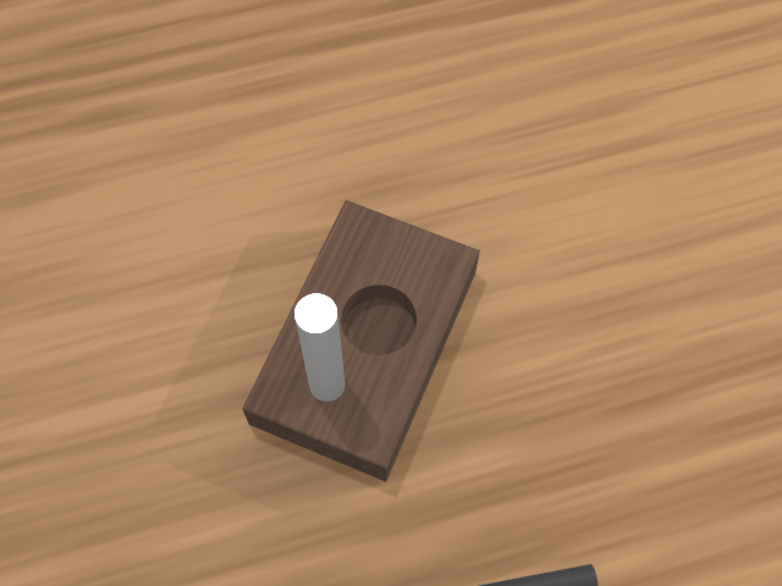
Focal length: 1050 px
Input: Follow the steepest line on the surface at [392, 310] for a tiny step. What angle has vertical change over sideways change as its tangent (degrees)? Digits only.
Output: 1
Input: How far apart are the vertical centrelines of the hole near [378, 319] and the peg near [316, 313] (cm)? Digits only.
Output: 2
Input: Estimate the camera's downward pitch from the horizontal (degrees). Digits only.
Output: 67
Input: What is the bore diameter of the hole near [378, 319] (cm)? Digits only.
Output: 2
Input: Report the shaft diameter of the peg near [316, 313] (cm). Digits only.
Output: 1
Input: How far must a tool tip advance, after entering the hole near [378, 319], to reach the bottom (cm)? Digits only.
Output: 1
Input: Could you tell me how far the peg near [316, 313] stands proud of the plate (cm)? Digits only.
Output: 5
